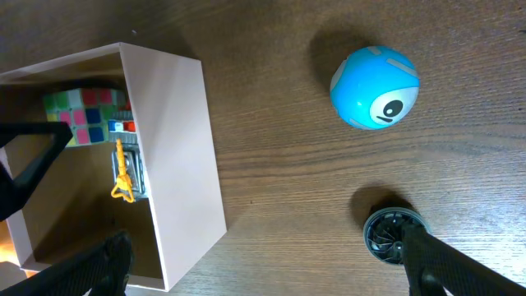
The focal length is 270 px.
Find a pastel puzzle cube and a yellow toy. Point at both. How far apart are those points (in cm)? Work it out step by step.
Pastel puzzle cube: at (83, 107), depth: about 25.9 cm
Yellow toy: at (123, 184), depth: about 23.1 cm
Difference across the image: about 9.0 cm
Depth difference = 25.9 - 23.1 = 2.8 cm
Straight-line distance = sqrt(difference across the image^2 + depth difference^2) = sqrt(9.0^2 + 2.8^2) = 9.4 cm
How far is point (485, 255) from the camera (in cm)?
22.0
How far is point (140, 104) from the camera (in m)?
0.193
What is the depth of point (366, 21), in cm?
21.9
